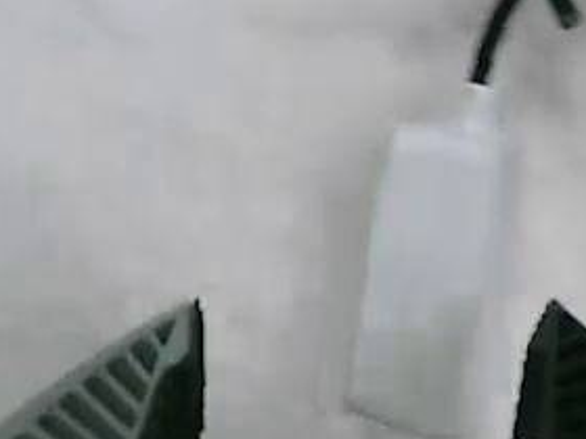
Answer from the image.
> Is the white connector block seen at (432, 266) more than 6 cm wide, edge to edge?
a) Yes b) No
b) No
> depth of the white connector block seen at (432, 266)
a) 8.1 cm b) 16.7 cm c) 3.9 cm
b) 16.7 cm
